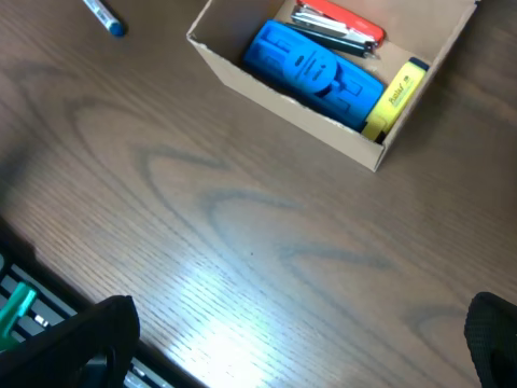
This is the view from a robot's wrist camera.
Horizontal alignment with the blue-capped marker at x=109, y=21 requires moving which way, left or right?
left
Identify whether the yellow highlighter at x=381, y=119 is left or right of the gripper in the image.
right
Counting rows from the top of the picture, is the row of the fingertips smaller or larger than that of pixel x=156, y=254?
larger
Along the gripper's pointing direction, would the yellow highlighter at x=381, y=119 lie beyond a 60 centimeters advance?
no
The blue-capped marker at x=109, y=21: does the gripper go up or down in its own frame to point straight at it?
up
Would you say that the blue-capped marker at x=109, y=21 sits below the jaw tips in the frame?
no
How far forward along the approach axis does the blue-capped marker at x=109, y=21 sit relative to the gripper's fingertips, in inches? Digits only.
14.7
